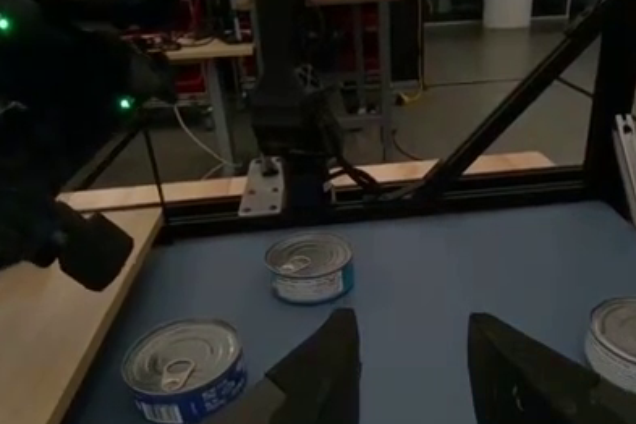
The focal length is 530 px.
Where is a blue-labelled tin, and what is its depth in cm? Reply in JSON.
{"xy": [183, 371], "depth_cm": 36.7}
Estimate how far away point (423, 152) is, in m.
3.088
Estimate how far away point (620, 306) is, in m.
0.401
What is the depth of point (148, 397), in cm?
35.1
